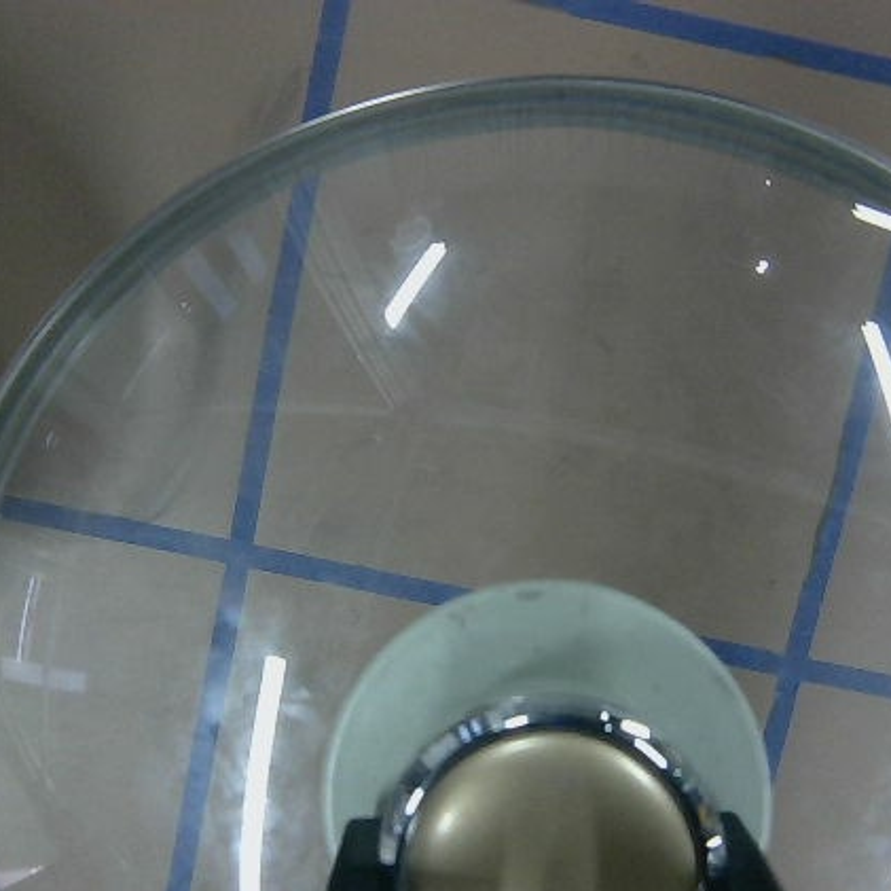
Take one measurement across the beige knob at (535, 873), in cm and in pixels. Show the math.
Physical size: about 4.1 cm
Endpoints: (405, 873), (697, 873)
Size in pixels = 697 - 405 = 292 px
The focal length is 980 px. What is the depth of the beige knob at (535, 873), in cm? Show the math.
Depth = focal length * physical size / size in pixels = 980 * 4.1 / 292 = 13.8 cm
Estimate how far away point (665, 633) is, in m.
0.168
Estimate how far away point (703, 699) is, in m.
0.169
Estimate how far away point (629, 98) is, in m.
0.187
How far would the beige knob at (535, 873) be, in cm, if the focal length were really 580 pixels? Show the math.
Depth = focal length * physical size / size in pixels = 580 * 4.1 / 292 = 8.1 cm
